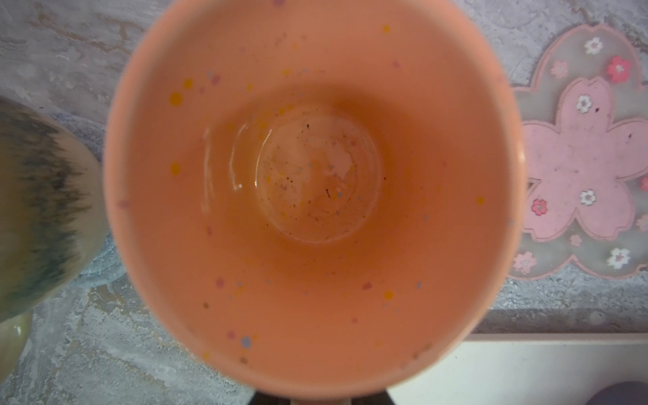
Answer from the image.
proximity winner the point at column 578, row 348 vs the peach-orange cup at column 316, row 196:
The peach-orange cup at column 316, row 196.
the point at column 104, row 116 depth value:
15 cm.
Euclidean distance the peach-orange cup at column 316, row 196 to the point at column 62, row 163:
12 cm.
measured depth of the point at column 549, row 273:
15 cm.
